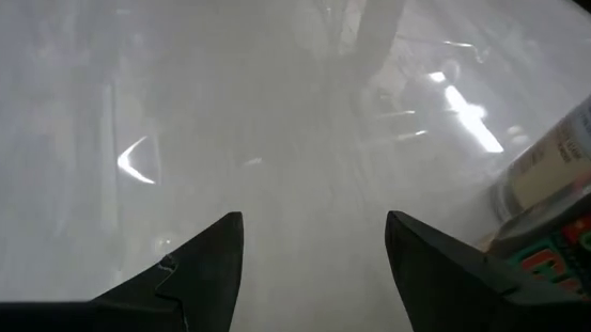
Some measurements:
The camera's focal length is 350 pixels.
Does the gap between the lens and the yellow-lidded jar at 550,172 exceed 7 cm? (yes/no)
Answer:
yes
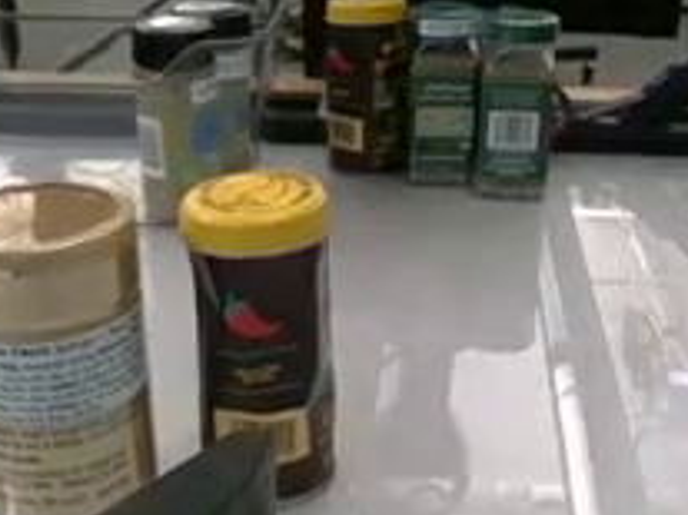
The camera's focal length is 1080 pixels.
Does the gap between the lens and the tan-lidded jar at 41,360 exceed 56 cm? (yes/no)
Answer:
no
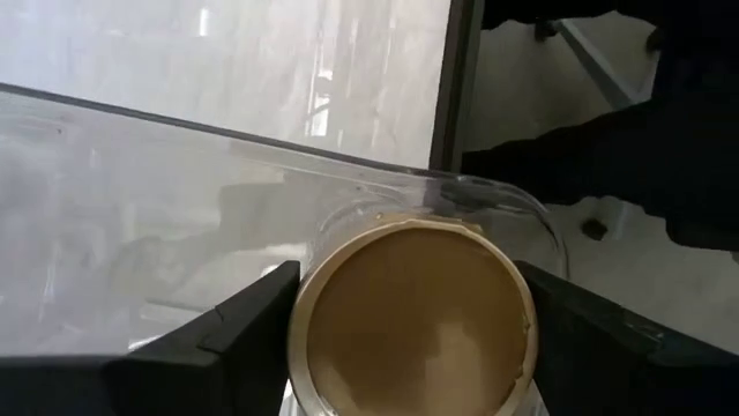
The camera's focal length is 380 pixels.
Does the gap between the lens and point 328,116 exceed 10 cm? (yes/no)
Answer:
yes
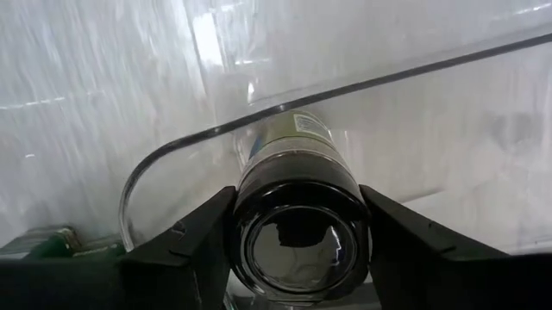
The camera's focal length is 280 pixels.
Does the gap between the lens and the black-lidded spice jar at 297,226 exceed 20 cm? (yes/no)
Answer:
no
